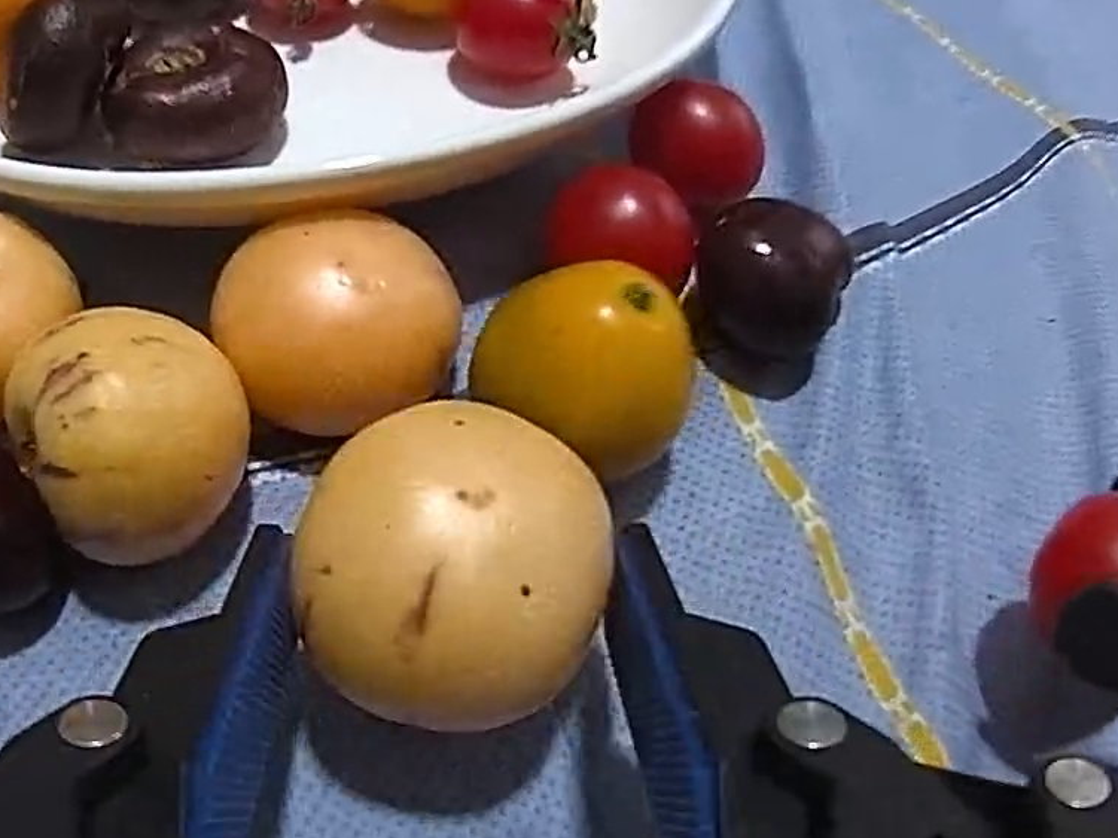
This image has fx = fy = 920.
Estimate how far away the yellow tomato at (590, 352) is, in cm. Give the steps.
Physical span: about 3.6 cm
Edge pixels: (504, 298), (686, 414)
Span in pixels = sqrt((686 - 504)^2 + (414 - 298)^2) = 216 px
Distance from the camera = focal length * physical span / span in pixels = 920 * 3.6 / 216 = 15.3 cm
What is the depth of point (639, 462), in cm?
14.7
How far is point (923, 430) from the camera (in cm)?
16.7
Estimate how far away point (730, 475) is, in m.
0.161
